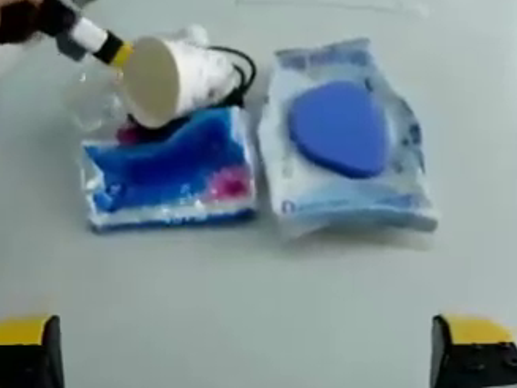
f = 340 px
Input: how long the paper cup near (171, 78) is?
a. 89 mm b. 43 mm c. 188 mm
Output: a
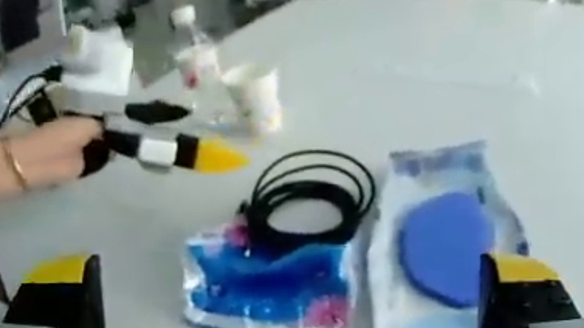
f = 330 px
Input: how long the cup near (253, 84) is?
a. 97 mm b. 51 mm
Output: a
